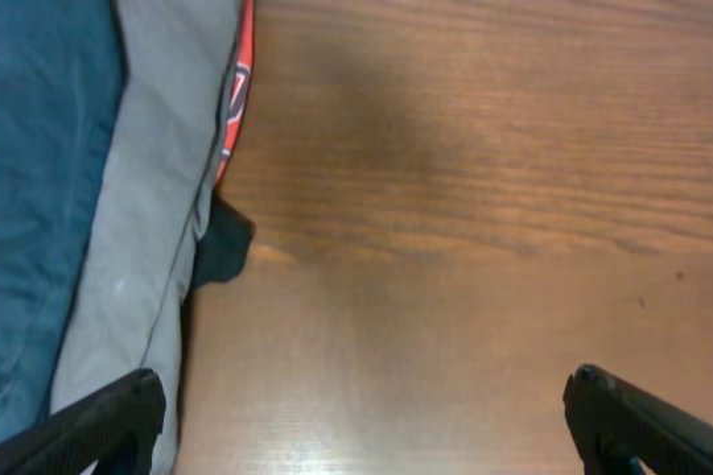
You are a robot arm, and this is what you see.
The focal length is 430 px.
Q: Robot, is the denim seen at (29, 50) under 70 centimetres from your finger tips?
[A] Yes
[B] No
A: [A]
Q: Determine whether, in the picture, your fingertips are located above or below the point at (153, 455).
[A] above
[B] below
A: [A]
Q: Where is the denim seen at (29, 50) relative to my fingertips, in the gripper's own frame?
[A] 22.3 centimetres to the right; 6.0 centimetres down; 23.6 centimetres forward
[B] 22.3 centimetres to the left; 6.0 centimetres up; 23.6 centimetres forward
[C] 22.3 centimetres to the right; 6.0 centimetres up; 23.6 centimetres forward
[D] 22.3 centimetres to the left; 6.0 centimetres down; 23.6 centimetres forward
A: [B]
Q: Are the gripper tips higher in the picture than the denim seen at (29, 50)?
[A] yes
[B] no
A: [B]
